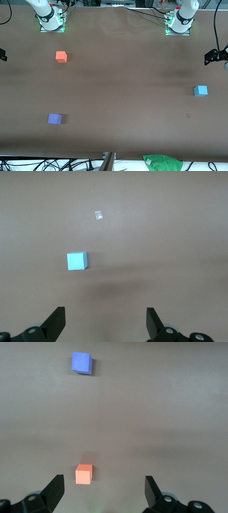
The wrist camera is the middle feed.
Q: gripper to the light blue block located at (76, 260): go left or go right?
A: Left for the light blue block located at (76, 260).
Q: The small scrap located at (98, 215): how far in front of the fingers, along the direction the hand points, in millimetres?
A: It's 385 mm.
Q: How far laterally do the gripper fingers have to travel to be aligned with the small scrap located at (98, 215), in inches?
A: 2.1 in to the left or so.
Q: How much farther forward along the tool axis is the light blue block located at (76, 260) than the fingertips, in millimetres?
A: Approx. 340 mm.
